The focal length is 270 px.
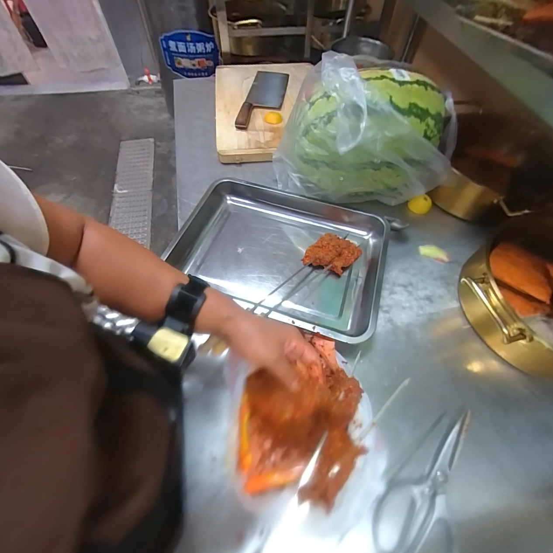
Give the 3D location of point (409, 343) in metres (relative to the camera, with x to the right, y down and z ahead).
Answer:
(0.233, 0.116, 0.471)

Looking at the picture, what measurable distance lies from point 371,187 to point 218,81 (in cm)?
65.3

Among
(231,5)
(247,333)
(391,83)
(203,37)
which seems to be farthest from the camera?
(203,37)

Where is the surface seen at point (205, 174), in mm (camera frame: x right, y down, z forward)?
(-183, -260, 689)

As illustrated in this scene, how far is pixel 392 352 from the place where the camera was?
0.461 metres

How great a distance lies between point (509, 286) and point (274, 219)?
1.518 feet

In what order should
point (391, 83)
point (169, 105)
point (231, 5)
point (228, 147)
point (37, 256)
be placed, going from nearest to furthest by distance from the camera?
point (37, 256) < point (391, 83) < point (228, 147) < point (231, 5) < point (169, 105)

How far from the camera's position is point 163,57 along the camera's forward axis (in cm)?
167.2

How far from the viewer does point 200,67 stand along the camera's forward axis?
164.9cm

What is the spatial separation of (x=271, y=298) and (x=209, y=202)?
0.269 meters

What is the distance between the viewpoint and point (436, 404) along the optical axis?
1.384 ft

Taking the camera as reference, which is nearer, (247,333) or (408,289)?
(247,333)

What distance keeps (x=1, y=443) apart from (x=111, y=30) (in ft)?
9.327

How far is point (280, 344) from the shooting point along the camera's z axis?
308 millimetres

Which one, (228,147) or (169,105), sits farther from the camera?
(169,105)

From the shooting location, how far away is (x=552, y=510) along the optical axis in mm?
365

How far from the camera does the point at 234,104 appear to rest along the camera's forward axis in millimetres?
789

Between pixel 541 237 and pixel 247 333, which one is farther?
pixel 541 237

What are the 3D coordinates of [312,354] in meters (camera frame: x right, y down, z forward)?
(0.044, 0.095, 0.326)

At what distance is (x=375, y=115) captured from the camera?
0.453 m

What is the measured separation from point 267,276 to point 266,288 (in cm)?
2.7

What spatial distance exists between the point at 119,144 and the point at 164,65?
0.617 meters

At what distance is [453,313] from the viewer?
1.620ft
